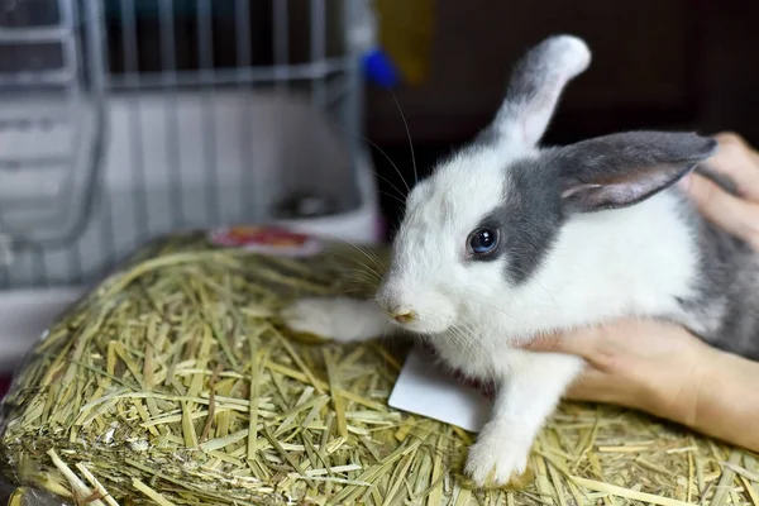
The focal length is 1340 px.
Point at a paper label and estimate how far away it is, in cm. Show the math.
Location: (267, 240)
Edges: (209, 234), (323, 247)
Size in the image = sqrt((323 - 209)^2 + (247 - 234)^2) = 115 px
Actual size: about 7.6 cm
Depth = focal length * actual size / size in the image = 1340 * 7.6 / 115 = 88.6 cm
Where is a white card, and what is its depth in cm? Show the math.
Location: (438, 394)
Edges: (400, 373), (486, 420)
Size in the image = sqrt((486 - 400)^2 + (420 - 373)^2) = 98 px
Actual size: about 5.3 cm
Depth = focal length * actual size / size in the image = 1340 * 5.3 / 98 = 72.5 cm
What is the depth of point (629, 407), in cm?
74.9
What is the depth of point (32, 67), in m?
1.092
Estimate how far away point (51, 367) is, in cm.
71.4
